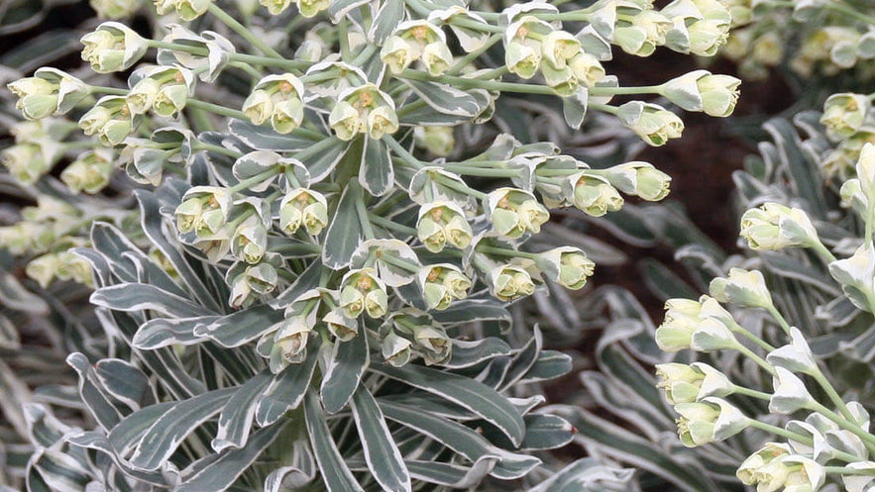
Prompt: Sanity check: how long is the cream flower bud at pixel (x=777, y=227) really, in millimeters? Digits only.
Response: 18

Prompt: What width must the gripper clear to close on the cream flower bud at pixel (x=777, y=227), in millimeters? Digits only.
Response: 11

